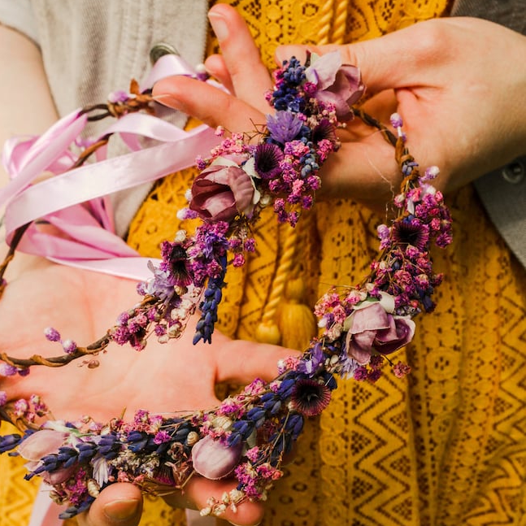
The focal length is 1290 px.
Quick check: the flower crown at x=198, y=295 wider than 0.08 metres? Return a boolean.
true
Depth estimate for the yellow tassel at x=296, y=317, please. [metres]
0.678 metres
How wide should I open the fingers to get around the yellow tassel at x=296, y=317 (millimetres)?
19 millimetres
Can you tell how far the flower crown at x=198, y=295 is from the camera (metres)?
0.574 metres
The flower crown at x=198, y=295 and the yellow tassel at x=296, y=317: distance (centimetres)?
11.6 centimetres
